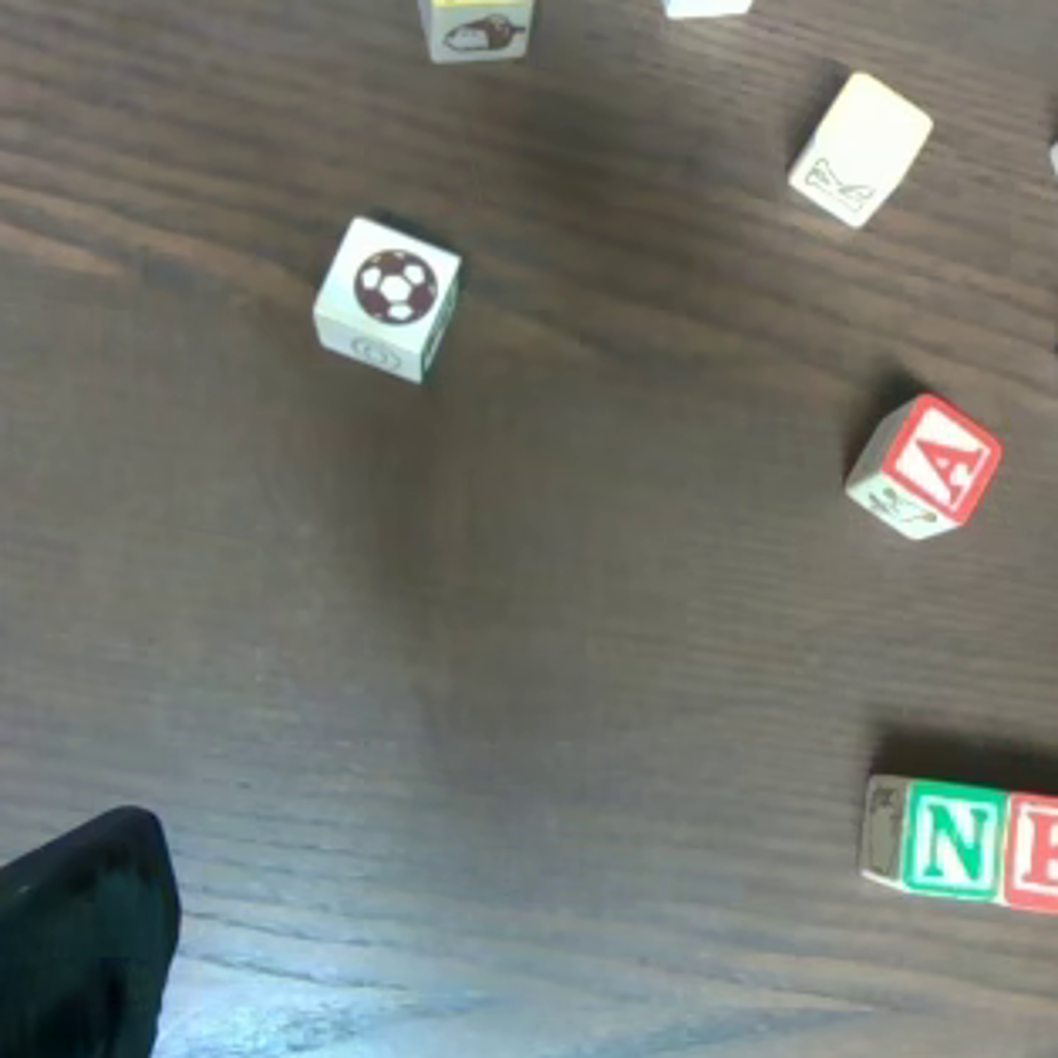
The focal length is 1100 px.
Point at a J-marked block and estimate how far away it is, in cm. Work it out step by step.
Position in the image: (385, 304)
Endpoints: (328, 277), (448, 323)
Size in the image = sqrt((448 - 328)^2 + (323 - 277)^2) = 129 px
Physical size: about 3.3 cm
Depth = focal length * physical size / size in the image = 1100 * 3.3 / 129 = 28.1 cm
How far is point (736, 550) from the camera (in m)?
0.33
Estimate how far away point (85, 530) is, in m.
0.29
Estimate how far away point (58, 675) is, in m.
0.28
